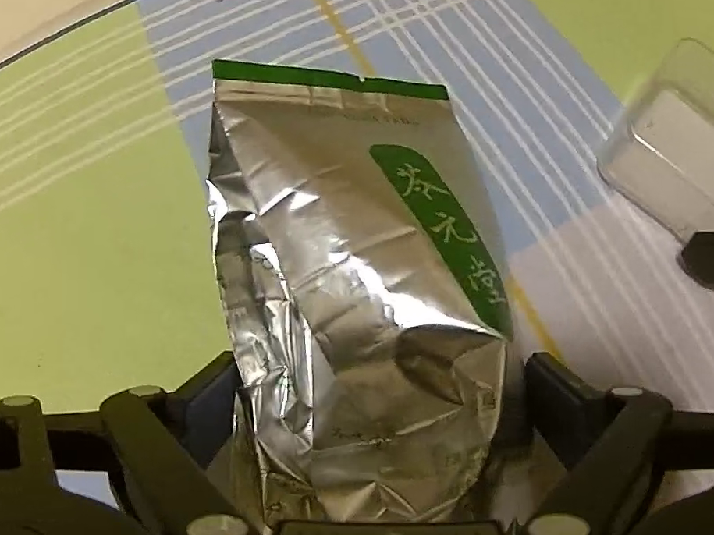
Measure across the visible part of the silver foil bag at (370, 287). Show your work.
True size ≈ 6.2 cm
Endpoints: (222, 299), (502, 277)
Size in the image = √((502 − 222)² + (299 − 277)²) = 281 px
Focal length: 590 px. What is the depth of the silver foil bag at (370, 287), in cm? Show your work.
Depth = focal length × true size / size in the image = 590 × 6.2 / 281 = 13.0 cm
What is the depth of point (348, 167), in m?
0.133
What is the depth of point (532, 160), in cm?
18.9
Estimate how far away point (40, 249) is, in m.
0.175
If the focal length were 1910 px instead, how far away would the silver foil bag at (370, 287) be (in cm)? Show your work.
Depth = focal length × true size / size in the image = 1910 × 6.2 / 281 = 42.1 cm
